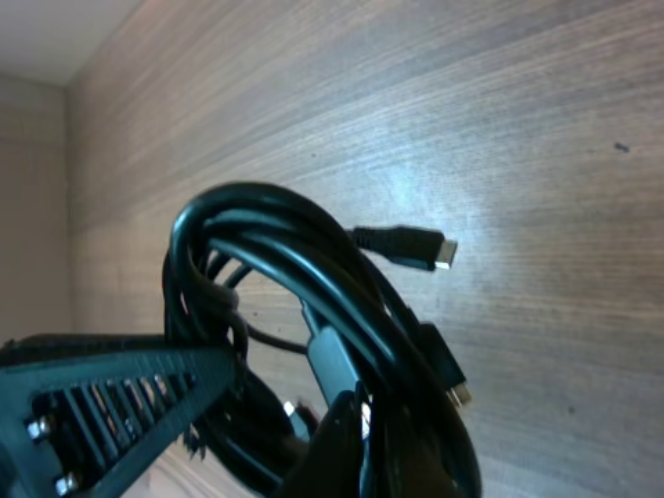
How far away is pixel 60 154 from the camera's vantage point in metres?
0.865

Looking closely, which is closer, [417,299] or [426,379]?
[426,379]

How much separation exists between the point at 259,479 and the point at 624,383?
169 mm

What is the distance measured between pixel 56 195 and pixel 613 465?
938mm

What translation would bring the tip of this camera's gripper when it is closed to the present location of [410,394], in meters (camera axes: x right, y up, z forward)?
(0.009, 0.003, 0.003)

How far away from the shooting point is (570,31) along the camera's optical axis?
213 mm

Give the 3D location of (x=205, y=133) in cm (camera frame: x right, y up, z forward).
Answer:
(-13.3, 12.3, 48.8)

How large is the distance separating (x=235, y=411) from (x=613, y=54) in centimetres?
23.0

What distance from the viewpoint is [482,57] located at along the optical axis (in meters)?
0.249

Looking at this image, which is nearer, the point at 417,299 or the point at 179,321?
the point at 179,321

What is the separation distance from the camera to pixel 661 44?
0.605 ft

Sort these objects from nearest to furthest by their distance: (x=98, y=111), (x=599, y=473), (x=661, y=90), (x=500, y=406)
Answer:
(x=661, y=90) → (x=599, y=473) → (x=500, y=406) → (x=98, y=111)

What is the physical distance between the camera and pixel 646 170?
190 millimetres

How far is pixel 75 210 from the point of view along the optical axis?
2.772ft

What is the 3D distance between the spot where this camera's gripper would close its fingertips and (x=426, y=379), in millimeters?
15

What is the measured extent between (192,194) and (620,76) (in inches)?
16.71

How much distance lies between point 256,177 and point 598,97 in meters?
0.290

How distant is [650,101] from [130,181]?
623 millimetres

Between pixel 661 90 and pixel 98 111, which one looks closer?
pixel 661 90

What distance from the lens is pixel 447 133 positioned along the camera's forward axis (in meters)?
0.267

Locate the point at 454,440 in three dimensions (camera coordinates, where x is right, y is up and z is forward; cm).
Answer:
(2.8, -4.3, 9.9)

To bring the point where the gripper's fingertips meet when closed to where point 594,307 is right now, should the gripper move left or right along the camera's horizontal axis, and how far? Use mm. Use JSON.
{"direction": "right", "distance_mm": 120}

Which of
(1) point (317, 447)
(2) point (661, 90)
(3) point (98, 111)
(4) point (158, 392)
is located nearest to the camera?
(1) point (317, 447)

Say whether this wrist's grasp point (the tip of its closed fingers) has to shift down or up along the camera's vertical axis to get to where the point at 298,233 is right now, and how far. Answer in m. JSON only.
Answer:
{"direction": "up", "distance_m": 0.039}

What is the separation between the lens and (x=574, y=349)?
21.5 cm

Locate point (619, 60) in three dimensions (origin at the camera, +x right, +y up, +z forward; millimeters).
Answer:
(134, 88, 197)

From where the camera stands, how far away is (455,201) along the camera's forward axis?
264 mm
